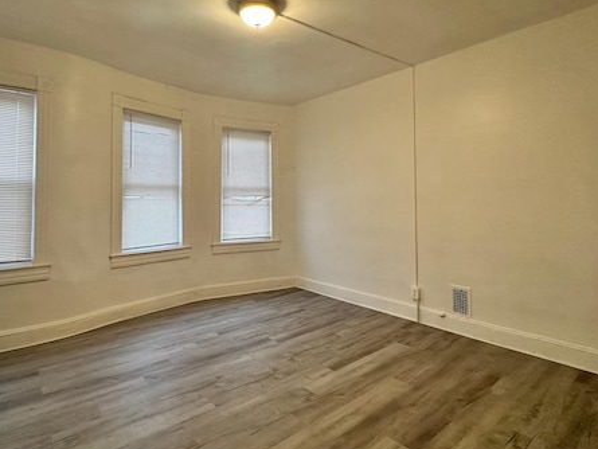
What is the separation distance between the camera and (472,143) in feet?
10.2

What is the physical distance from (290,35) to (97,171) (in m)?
2.23

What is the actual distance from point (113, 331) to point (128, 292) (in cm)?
46

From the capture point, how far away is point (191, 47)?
9.29 feet

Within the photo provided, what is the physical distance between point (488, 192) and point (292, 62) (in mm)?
2167

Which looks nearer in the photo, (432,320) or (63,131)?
(63,131)

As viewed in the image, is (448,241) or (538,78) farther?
(448,241)

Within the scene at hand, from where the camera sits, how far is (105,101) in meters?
3.20

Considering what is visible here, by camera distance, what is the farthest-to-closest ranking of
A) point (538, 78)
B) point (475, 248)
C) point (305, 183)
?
1. point (305, 183)
2. point (475, 248)
3. point (538, 78)

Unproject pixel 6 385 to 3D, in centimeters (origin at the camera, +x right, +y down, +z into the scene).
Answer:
(-195, 105, 229)

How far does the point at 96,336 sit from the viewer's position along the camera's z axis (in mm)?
3104

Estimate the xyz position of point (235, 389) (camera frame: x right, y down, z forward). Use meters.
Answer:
(-0.42, 1.04, 2.31)

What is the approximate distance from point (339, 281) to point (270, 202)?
4.61ft

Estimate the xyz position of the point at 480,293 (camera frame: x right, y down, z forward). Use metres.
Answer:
(1.57, 0.57, 3.18)

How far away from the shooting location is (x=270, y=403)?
2.17 meters

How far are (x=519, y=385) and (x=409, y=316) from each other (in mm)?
1254

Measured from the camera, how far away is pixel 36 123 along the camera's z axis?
279cm

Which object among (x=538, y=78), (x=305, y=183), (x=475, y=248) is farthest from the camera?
(x=305, y=183)

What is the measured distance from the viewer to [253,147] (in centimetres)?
463

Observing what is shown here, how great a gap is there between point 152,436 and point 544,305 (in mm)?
2856

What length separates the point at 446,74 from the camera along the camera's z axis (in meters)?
3.20

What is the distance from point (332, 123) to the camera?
4.30 m

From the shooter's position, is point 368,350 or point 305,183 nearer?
point 368,350
